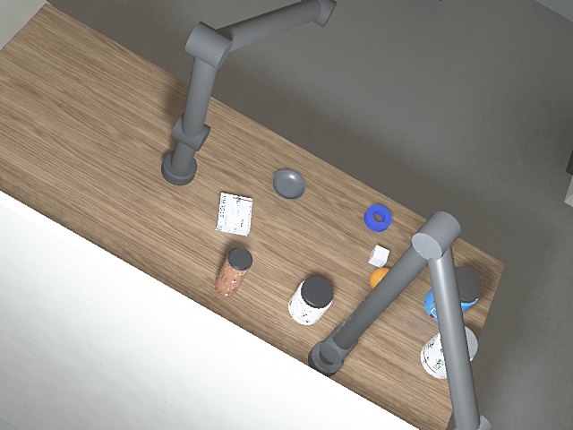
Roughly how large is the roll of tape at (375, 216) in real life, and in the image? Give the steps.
Real span ≈ 6.6 cm
Opposite edges: (367, 208), (387, 228)
Span in pixels = √((387 − 367)² + (228 − 208)²) = 28 px
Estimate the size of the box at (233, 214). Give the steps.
Real span ≈ 8.6 cm
Opposite edges: (231, 232), (237, 196)
Span in pixels = √((237 − 231)² + (232 − 196)²) = 36 px
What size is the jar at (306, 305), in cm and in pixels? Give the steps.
Real span ≈ 11.3 cm
Opposite edges: (296, 321), (325, 280)
Span in pixels = √((325 − 296)² + (321 − 280)²) = 50 px
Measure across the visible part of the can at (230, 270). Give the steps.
Real span ≈ 5.2 cm
Opposite edges: (222, 266), (244, 277)
Span in pixels = √((244 − 222)² + (277 − 266)²) = 25 px
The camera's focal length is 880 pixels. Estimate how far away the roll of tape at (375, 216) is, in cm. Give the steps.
Distance = focal length × real span / span in pixels = 880 × 6.6 / 28 = 207.4 cm
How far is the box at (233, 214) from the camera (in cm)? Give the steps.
Distance = focal length × real span / span in pixels = 880 × 8.6 / 36 = 210.2 cm
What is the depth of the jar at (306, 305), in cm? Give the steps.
Distance = focal length × real span / span in pixels = 880 × 11.3 / 50 = 198.9 cm
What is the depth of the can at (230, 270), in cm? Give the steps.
Distance = focal length × real span / span in pixels = 880 × 5.2 / 25 = 183.0 cm
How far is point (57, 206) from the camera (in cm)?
188.8
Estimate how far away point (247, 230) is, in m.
1.963
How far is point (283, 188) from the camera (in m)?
2.072
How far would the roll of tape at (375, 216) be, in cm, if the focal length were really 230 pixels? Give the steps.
Distance = focal length × real span / span in pixels = 230 × 6.6 / 28 = 54.2 cm
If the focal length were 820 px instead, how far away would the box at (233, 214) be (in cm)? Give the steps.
Distance = focal length × real span / span in pixels = 820 × 8.6 / 36 = 195.9 cm
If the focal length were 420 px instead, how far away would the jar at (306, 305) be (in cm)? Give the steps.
Distance = focal length × real span / span in pixels = 420 × 11.3 / 50 = 94.9 cm
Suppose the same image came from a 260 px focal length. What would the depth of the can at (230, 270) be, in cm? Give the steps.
Distance = focal length × real span / span in pixels = 260 × 5.2 / 25 = 54.1 cm
